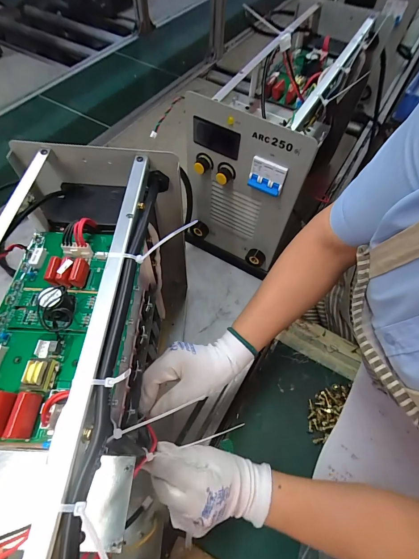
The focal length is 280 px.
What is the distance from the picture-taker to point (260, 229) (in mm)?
530

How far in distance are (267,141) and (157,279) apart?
0.810 feet

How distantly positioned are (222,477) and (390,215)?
11.91 inches

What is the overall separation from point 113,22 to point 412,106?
1.36 m

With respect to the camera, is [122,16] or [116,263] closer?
[116,263]

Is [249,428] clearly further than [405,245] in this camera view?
Yes

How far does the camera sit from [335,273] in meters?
0.36

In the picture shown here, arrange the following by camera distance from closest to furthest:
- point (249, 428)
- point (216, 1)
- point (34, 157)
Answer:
point (34, 157), point (249, 428), point (216, 1)

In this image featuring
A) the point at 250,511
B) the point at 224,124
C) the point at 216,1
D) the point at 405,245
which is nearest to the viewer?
the point at 405,245

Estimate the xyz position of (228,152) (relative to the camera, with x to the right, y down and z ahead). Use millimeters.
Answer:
(30, -191, 435)

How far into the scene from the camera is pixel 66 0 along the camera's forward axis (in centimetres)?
148.7

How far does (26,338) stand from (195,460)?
0.21m

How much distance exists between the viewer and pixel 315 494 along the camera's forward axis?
0.989 feet

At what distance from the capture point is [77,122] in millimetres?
826

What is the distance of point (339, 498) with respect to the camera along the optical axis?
0.30 meters

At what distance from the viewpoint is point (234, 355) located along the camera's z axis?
0.35 m

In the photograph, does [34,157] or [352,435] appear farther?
[352,435]

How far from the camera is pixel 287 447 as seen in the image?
44.0 centimetres

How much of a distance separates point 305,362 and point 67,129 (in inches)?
33.88

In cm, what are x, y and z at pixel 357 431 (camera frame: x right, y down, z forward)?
(23.5, 24.1, 44.1)

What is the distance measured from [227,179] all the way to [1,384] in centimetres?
39.9

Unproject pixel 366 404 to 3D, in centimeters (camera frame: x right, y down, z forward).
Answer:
(26.4, 20.9, 46.7)

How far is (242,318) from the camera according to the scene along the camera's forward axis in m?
0.38
